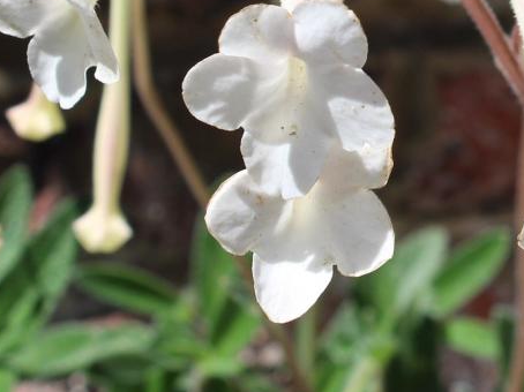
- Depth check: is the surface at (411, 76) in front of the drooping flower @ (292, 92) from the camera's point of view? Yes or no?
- no
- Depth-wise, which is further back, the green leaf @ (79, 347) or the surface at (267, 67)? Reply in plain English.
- Depth comparison of the green leaf @ (79, 347) and the surface at (267, 67): the farther is the green leaf @ (79, 347).
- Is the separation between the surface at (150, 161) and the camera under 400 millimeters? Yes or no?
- no
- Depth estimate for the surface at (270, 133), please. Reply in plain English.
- The surface at (270, 133) has a depth from the camera of 11.4 inches.
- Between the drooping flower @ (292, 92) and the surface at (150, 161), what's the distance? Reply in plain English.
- The drooping flower @ (292, 92) and the surface at (150, 161) are 9.2 inches apart.
